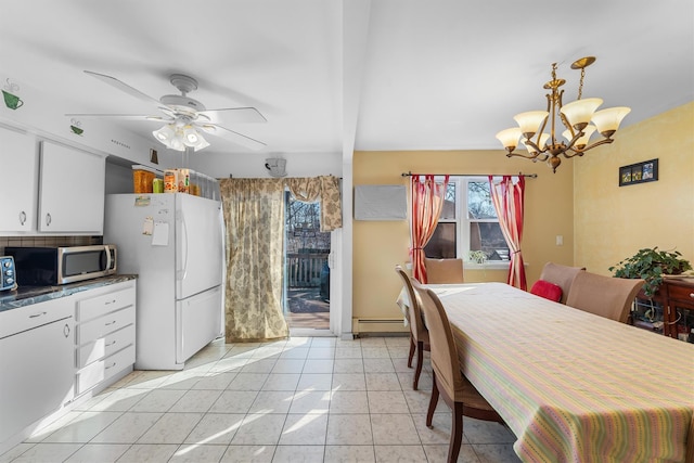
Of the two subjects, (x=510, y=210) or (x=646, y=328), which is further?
(x=510, y=210)

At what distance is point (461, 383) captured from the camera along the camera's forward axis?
160cm

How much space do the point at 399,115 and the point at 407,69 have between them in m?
0.79

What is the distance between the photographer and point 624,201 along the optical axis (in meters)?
3.14

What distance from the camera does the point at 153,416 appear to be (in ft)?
7.20

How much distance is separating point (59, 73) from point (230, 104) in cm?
107

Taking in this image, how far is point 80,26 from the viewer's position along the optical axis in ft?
5.09

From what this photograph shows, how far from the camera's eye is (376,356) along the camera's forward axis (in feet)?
10.7

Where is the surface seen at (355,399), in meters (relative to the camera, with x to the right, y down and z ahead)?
(0.07, 1.35, 2.41)

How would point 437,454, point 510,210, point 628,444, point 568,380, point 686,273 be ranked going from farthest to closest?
1. point 510,210
2. point 686,273
3. point 437,454
4. point 568,380
5. point 628,444

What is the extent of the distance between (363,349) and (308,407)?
1220mm

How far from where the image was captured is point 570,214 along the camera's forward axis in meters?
3.82

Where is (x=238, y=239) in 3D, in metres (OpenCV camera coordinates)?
(-1.37, 0.10, 3.75)

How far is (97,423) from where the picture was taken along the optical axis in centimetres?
212

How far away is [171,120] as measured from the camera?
2035 mm

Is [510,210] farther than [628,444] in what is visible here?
Yes

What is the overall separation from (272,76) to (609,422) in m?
2.39

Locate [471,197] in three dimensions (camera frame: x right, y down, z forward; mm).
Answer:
(1642, -444, 3955)

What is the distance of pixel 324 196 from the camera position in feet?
12.2

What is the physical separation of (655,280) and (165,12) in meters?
3.76

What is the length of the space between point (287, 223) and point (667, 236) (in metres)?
3.90

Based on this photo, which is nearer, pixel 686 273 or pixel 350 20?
pixel 350 20

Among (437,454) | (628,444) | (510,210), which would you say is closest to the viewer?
(628,444)
